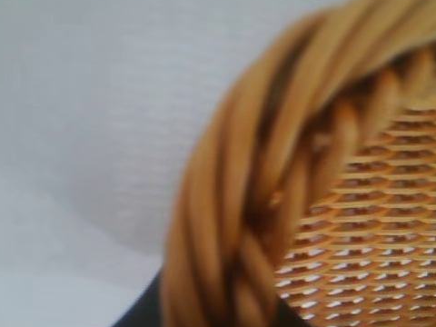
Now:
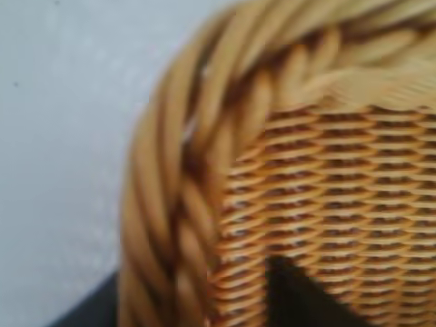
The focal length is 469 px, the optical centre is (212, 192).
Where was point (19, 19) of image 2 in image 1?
out of view
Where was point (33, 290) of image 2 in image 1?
[42, 208]
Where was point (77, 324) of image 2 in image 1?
on the gripper
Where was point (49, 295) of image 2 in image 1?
[55, 215]
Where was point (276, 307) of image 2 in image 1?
on the gripper
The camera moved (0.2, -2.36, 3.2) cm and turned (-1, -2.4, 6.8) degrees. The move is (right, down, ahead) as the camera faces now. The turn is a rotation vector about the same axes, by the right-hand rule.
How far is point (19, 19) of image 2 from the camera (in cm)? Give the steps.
Same point in image 1: out of view, so can't triangulate
Estimated depth ≈ 14.0 cm
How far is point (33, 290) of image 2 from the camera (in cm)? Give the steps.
Same point in image 1: (42, 208)
Lens distortion: small
With the camera's turn undone = (42, 208) rotated by (1, 2.4, -6.8) degrees = (67, 218)
Parallax in y = 218 − 290 = -72 px
Pixels from centre = 218 − 192 = 26 px
Depth = (focal length × move down − pixels from centre × move ahead) ÷ parallax = (469 × (-2.36) − 26 × 3.2) ÷ (-72) = (-1106.84 − 83.2) ÷ (-72) = -1190.04 ÷ (-72) = 16.5 cm
